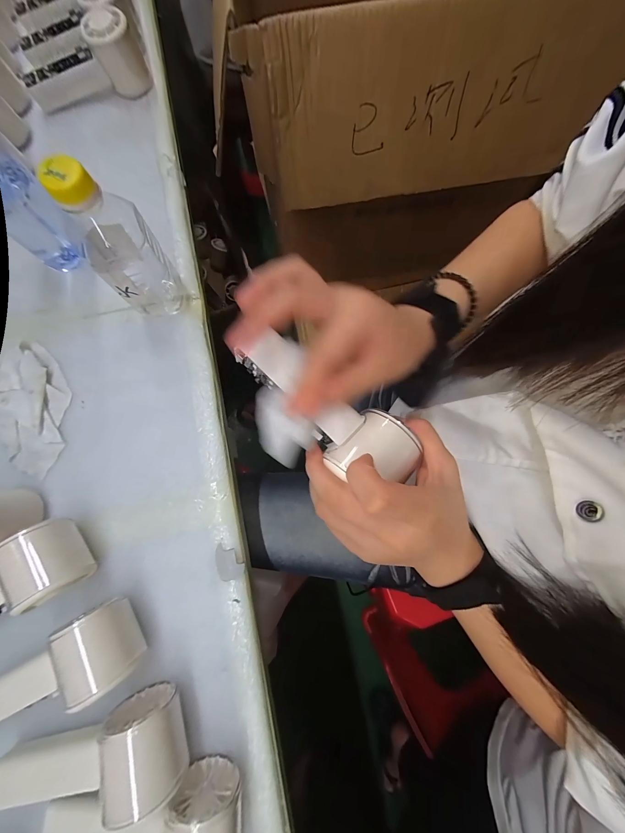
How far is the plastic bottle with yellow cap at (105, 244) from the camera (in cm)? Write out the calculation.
Edges: (61, 154), (159, 312)
Actual size ≈ 17.4 cm
Size in the image = √((159 − 61)² + (312 − 154)²) = 186 px
Focal length ≈ 290 px
Depth = focal length × actual size / size in the image = 290 × 17.4 / 186 = 27.1 cm
